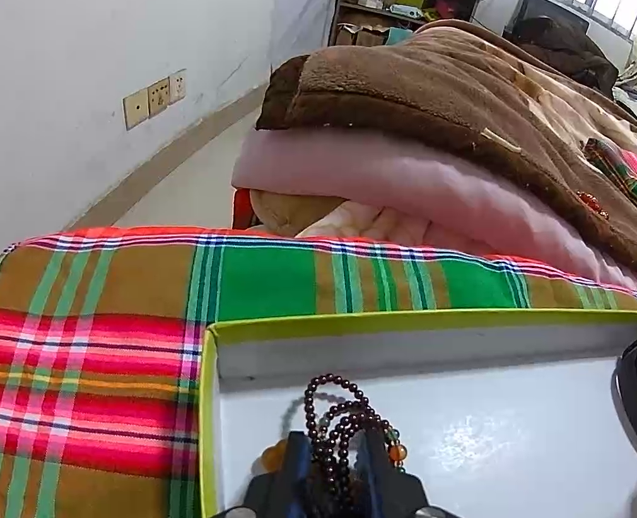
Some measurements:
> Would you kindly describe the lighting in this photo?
Bright, with a glare on the white surface.
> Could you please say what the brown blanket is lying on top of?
Pink bedding.
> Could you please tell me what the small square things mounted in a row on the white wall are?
They are wall outlets or socket plates.
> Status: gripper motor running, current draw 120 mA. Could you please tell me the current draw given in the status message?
The reported current draw is 120 mA.
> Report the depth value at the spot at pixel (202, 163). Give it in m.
1.164
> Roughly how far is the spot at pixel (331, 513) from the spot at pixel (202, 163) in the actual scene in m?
1.191
